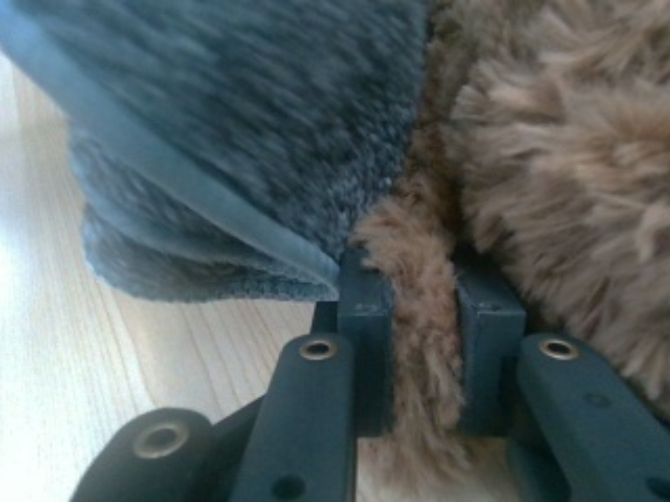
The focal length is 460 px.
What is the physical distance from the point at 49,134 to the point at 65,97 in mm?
232

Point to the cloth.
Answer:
[243, 116]

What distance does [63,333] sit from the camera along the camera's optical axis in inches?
6.68

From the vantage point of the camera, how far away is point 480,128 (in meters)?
0.081

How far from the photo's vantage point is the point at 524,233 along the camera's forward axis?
0.078 metres

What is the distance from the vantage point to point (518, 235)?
0.259ft

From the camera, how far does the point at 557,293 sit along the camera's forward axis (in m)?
0.075

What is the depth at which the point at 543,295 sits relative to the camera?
0.255ft

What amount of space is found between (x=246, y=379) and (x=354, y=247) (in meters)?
0.070

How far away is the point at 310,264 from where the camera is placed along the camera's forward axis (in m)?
0.084

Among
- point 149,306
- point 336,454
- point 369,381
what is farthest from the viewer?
point 149,306

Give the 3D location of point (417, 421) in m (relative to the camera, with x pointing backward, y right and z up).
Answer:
(-0.078, 0.015, -0.030)

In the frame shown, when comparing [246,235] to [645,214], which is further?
[246,235]

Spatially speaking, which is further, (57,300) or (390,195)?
(57,300)

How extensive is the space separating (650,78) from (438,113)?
37 millimetres

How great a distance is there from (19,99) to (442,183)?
30.7 centimetres

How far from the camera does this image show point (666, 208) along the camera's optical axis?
0.197 feet

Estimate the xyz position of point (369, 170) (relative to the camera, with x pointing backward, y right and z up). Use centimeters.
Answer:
(-8.8, 0.7, 1.6)
